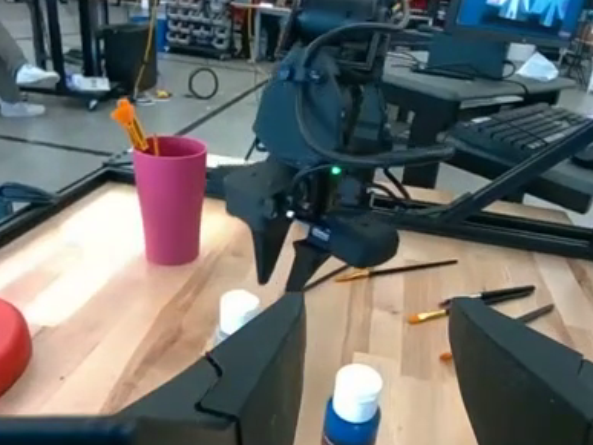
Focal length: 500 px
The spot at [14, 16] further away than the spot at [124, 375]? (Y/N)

Y

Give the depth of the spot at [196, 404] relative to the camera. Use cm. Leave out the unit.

6.2

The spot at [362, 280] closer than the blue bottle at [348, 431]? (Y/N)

N

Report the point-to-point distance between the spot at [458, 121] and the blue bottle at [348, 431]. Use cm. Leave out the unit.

80.5

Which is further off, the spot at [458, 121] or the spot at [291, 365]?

spot at [458, 121]

